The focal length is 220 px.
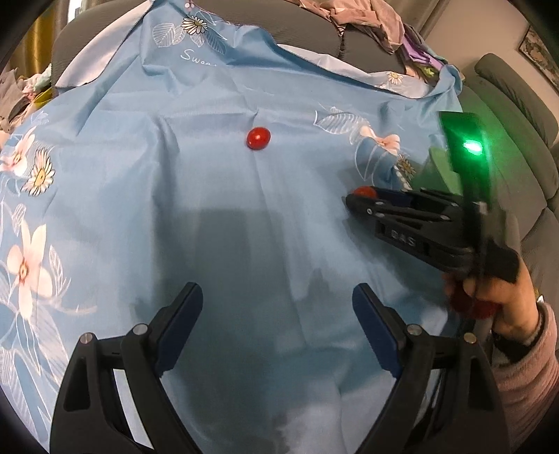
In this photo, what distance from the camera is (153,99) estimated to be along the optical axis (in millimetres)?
221

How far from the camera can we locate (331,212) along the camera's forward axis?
0.21m

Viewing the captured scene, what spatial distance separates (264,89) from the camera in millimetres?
309

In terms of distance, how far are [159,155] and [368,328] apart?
0.19 meters

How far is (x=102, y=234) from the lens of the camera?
0.13 meters

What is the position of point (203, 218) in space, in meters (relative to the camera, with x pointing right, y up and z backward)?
(-0.063, 0.008, -0.168)

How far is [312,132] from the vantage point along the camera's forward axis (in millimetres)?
261

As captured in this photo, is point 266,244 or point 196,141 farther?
point 196,141

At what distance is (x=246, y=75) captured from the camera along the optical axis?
1.088 feet

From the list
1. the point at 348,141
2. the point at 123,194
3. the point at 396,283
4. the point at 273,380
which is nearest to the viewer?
the point at 273,380

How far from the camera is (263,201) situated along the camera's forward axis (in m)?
0.20

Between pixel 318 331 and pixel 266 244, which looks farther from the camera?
pixel 266 244

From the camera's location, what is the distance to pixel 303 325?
14.9cm

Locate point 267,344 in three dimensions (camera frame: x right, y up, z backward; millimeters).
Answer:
(-9, -81, -134)

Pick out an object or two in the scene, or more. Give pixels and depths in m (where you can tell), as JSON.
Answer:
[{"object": "bowl", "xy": [431, 175], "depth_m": 0.210}, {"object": "blue cloth", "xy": [209, 209], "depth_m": 0.174}, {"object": "grey sofa", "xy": [307, 31]}]

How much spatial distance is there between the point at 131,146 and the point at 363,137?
0.29 metres

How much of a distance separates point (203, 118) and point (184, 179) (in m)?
0.07

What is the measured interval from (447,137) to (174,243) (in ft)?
0.64
